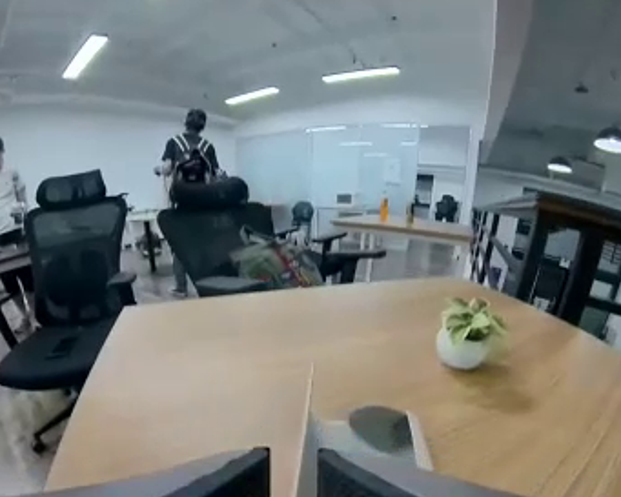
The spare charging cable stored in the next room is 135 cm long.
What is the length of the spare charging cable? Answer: The spare charging cable is 135 cm long.
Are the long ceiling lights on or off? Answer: The long ceiling lights are on.
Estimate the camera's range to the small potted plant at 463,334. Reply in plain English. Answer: It's about 26.8cm away.
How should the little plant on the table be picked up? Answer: Grip it gently around its white pot and keep it level so the leaves aren't crushed and nothing spills.
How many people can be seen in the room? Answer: Two people
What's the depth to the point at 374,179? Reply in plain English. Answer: Looks like 502.8cm.
